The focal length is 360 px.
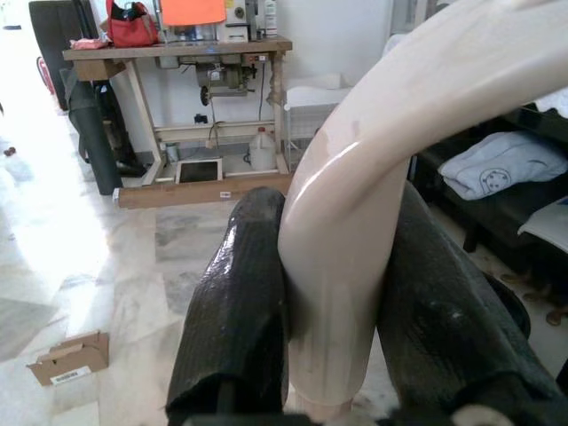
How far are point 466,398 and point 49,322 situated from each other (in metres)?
1.372

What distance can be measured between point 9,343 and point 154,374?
49.3cm

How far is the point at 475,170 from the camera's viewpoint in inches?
34.17

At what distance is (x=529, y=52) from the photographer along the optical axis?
69 millimetres

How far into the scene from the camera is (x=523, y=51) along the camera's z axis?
0.069m

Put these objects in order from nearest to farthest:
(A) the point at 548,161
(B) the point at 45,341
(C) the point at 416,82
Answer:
(C) the point at 416,82 < (A) the point at 548,161 < (B) the point at 45,341

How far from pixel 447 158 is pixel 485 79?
108.4cm

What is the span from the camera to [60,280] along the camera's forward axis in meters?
1.331

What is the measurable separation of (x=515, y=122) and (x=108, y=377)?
1284 millimetres

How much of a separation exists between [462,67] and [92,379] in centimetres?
116.3

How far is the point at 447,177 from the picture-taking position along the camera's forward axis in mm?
943

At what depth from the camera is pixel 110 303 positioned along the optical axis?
3.989 feet

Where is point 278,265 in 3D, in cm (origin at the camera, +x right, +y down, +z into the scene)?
(-0.1, 1.1, 7.0)

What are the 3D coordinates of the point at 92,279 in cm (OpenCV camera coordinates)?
(-71.9, 26.8, 132.9)

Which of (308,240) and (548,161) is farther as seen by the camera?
(548,161)

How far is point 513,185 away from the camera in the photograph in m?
0.869

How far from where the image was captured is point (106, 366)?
99.2 cm

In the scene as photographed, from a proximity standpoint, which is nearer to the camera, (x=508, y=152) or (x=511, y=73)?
(x=511, y=73)

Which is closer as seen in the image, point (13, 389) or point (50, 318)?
point (13, 389)

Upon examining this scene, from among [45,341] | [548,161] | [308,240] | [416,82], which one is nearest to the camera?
[308,240]

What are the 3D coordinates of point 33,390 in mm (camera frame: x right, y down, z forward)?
(-665, 486, 942)

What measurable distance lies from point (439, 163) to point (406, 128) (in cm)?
106.3

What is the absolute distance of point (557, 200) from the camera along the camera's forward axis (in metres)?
0.790
